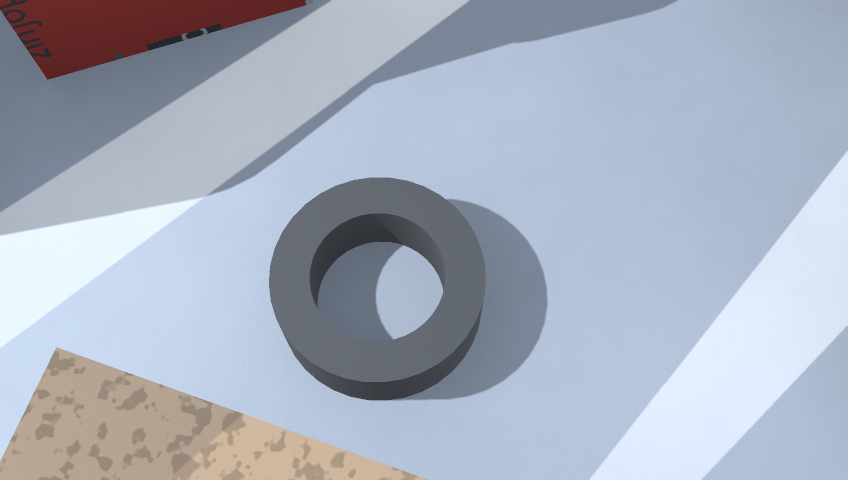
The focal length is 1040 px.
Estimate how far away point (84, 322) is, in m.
0.261
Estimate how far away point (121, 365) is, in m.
0.257
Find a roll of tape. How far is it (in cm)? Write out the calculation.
Position in the image: (359, 225)
Endpoints: (359, 398), (393, 178)
Size in the image = sqrt((393 - 359)^2 + (398 - 178)^2) = 223 px
True size: about 5.4 cm
Depth = focal length * true size / size in the image = 1040 * 5.4 / 223 = 25.2 cm
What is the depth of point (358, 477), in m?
0.129
